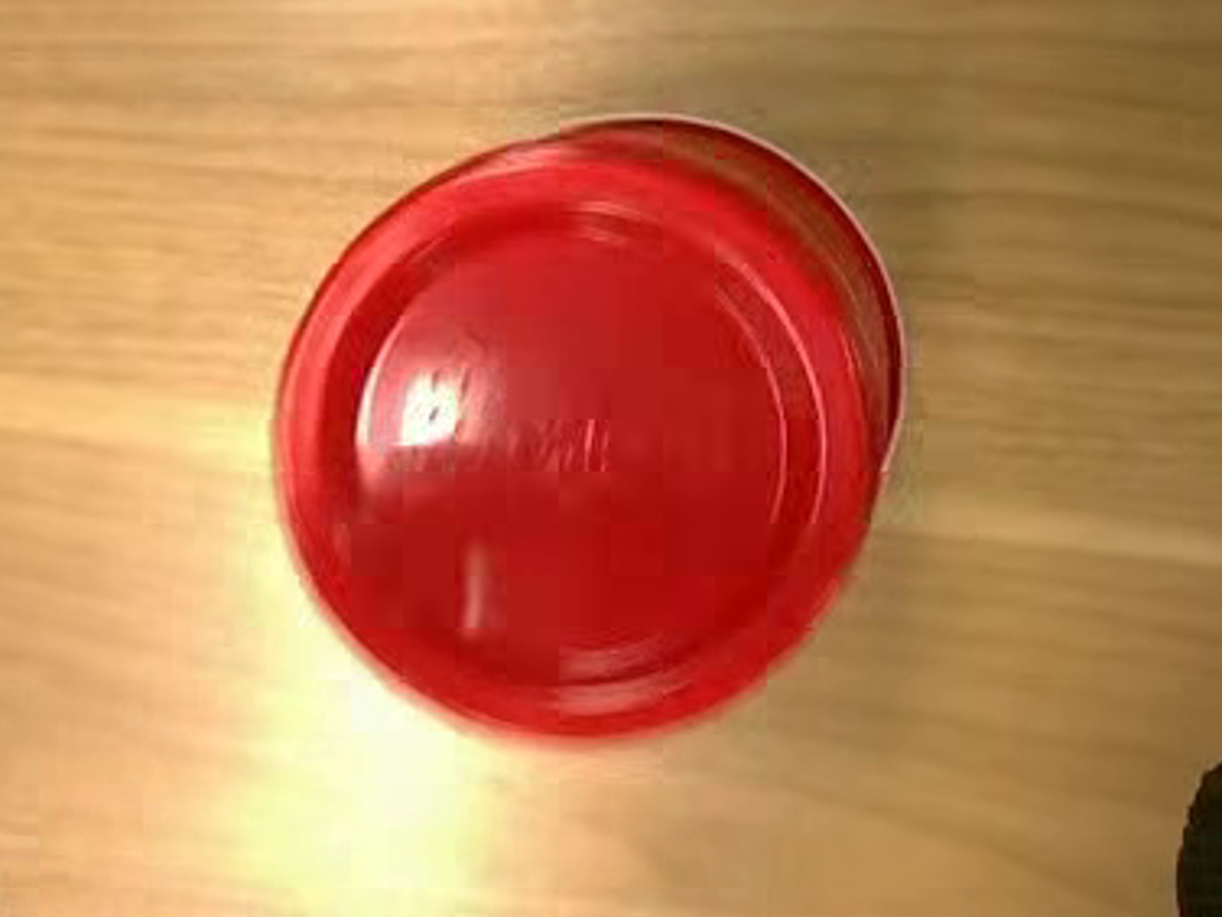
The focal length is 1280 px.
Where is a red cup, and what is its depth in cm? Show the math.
Pixel: (593, 401)
Opposite edges: (591, 125), (591, 733)
Size in the image = 733 - 125 = 608 px
True size ~ 6.2 cm
Distance = focal length * true size / size in the image = 1280 * 6.2 / 608 = 13.1 cm
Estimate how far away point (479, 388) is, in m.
0.129
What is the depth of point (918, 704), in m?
0.240
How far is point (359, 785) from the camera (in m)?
0.255
